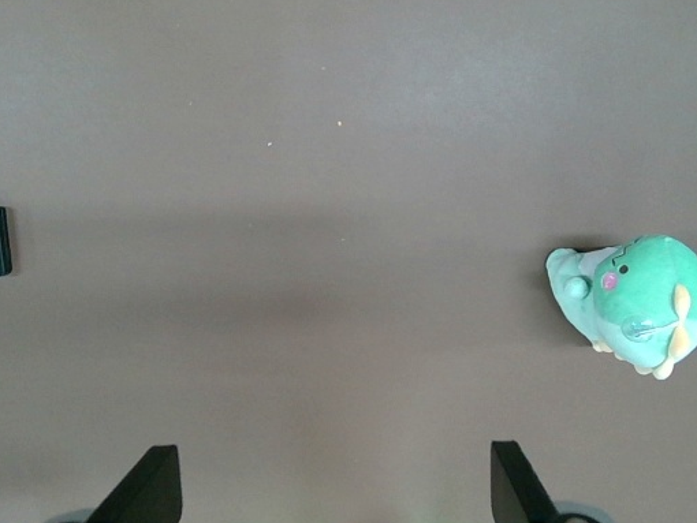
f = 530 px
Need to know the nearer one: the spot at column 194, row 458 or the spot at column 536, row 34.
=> spot at column 536, row 34
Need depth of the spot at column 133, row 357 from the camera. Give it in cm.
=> 67.5
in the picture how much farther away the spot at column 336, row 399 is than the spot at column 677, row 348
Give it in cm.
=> 22.5
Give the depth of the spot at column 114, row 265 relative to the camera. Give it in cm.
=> 64.8
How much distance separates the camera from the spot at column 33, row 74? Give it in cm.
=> 60.1
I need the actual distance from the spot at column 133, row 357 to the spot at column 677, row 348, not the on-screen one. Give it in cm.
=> 60.5
